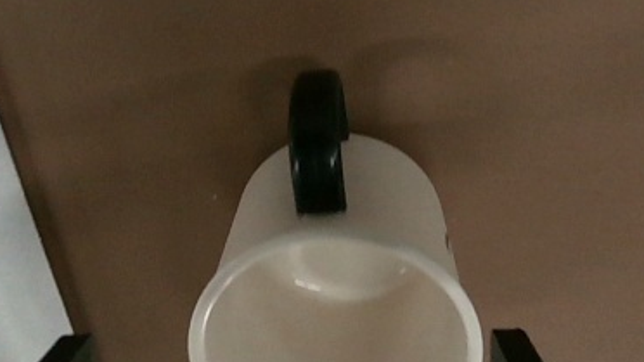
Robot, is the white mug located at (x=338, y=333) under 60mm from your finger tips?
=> no
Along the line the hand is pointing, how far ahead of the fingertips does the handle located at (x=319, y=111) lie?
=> 52mm
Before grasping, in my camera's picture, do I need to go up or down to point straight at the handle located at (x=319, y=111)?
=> up
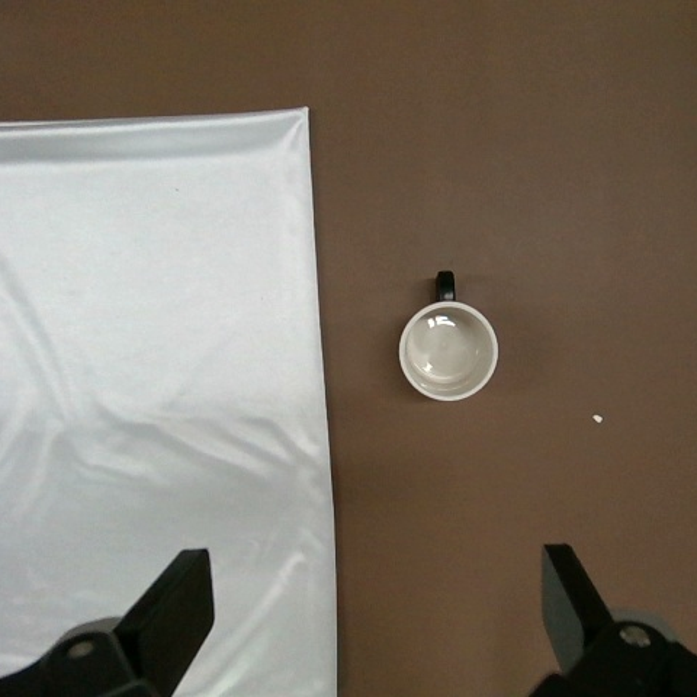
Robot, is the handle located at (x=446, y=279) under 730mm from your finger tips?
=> yes
